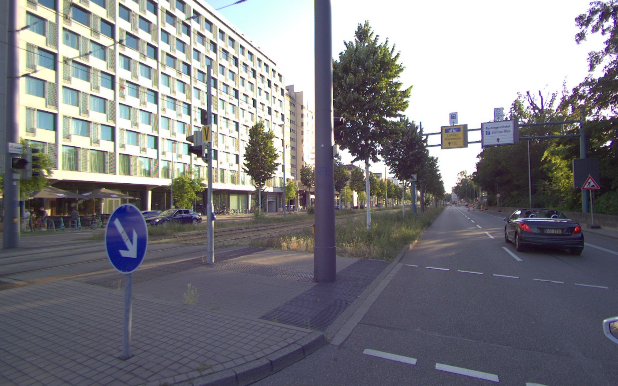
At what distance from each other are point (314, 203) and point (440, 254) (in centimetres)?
527

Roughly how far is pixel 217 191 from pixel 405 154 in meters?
53.1

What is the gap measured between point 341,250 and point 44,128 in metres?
33.6

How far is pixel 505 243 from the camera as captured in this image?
38.6 ft

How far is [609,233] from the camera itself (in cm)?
1475

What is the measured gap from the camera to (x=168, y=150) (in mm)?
42787

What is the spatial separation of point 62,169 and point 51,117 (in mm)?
4947

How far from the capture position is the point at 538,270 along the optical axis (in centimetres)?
737

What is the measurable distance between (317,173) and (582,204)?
27.7 meters

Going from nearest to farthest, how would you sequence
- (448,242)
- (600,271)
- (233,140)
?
(600,271) → (448,242) → (233,140)

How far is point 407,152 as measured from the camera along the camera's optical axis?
20.2 metres

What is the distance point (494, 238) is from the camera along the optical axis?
13192 millimetres

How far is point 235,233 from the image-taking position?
14700mm

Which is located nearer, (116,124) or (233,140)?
(116,124)

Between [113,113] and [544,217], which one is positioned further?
[113,113]

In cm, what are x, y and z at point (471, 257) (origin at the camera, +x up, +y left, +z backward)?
(-169, -448, -891)

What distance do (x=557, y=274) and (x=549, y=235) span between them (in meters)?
3.03

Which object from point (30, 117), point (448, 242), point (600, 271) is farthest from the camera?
point (30, 117)

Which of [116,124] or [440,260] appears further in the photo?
[116,124]

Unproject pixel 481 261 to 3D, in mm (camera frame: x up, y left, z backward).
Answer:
(-1673, -4441, -8287)

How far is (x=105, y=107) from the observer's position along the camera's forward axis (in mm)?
35041

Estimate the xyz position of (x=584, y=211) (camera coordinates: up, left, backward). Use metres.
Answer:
(-0.94, -16.77, -19.45)

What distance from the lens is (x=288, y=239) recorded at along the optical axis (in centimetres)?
1065
